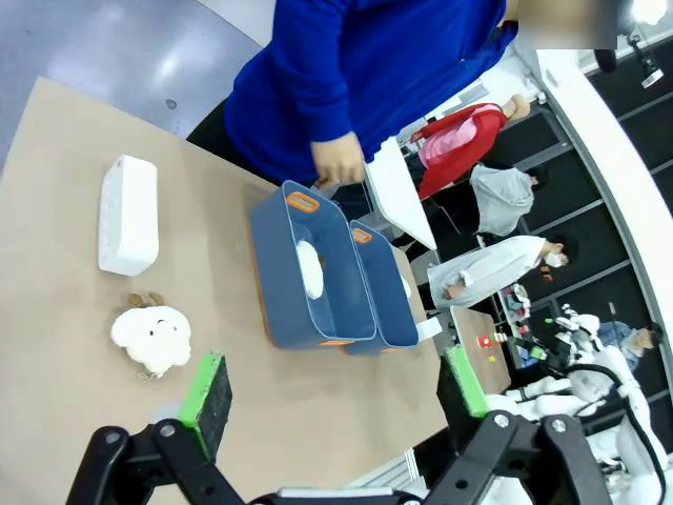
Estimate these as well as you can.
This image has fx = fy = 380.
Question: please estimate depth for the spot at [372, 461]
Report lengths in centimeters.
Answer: From the viewpoint of this photo, the spot at [372, 461] is 66.2cm away.

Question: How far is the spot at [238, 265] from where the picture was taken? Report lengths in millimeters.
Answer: In camera coordinates, the spot at [238, 265] has a depth of 597mm.

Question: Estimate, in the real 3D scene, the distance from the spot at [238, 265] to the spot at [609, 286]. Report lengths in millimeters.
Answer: The direct distance between the spot at [238, 265] and the spot at [609, 286] works out to 4464mm.

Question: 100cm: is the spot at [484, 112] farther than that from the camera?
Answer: Yes

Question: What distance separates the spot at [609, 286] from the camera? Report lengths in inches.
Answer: Along the camera's viewing axis, the spot at [609, 286] is 143.9in out.

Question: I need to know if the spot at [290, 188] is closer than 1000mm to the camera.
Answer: Yes

